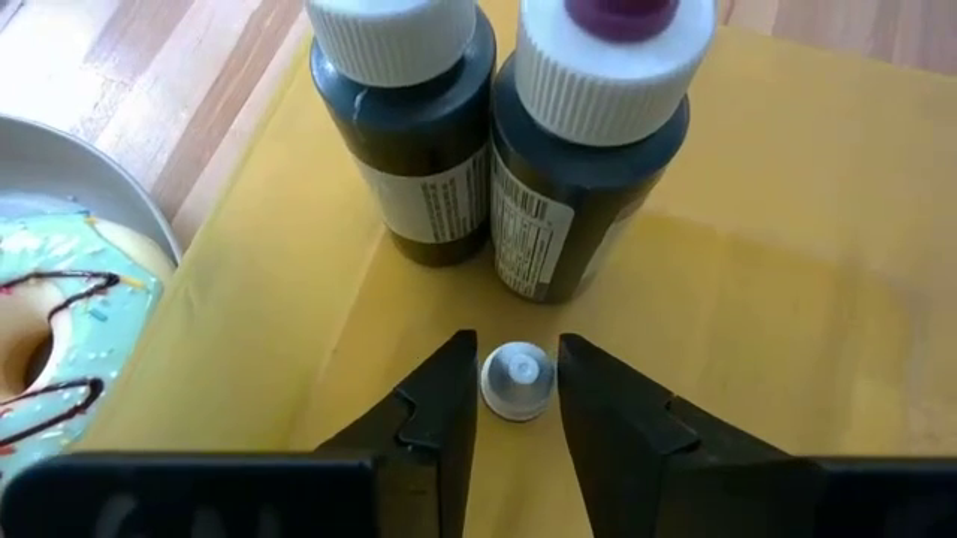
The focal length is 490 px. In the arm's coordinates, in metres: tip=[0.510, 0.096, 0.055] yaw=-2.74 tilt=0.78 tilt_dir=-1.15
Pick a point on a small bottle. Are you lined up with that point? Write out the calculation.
Small bottle: pixel (589, 102)
Spot straight below the gripper: (527, 358)
Error right in the picture ≈ 0.006 m
Error up in the picture ≈ 0.021 m
Picture right, in the arm's axes = (cos(yaw), sin(yaw)) = (cos(-2.74), sin(-2.74)) = (-0.920, -0.391)
Picture up, in the arm's axes = (-sin(yaw), cos(yaw)) = (0.391, -0.920)
Move = error right · picture right + error up · picture up = 0.006 · (-0.920, -0.391) + 0.021 · (0.391, -0.920) = (0.003, -0.022) m
Target = tip + move = (0.510, 0.096) + (0.003, -0.022) = (0.513, 0.074) m
Length of the move = √(0.003² + (-0.022)²) = 0.022 m
Lined up (within 0.02 m)? 0.022 ≥ 0.02, so no
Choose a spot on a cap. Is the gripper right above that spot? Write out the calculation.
Cap: pixel (394, 42)
Spot straight below the gripper: (527, 358)
Error right in the picture ≈ -0.022 m
Error up in the picture ≈ 0.033 m
Picture right, in the arm's axes = (cos(yaw), sin(yaw)) = (cos(-2.74), sin(-2.74)) = (-0.920, -0.391)
Picture up, in the arm's axes = (-sin(yaw), cos(yaw)) = (0.391, -0.920)
Move = error right · picture right + error up · picture up = -0.022 · (-0.920, -0.391) + 0.033 · (0.391, -0.920) = (0.033, -0.022) m
Target = tip + move = (0.510, 0.096) + (0.033, -0.022) = (0.543, 0.074) m
Length of the move = √(0.033² + (-0.022)²) = 0.040 m
Lined up (within 0.02 m)? 0.040 ≥ 0.02, so no
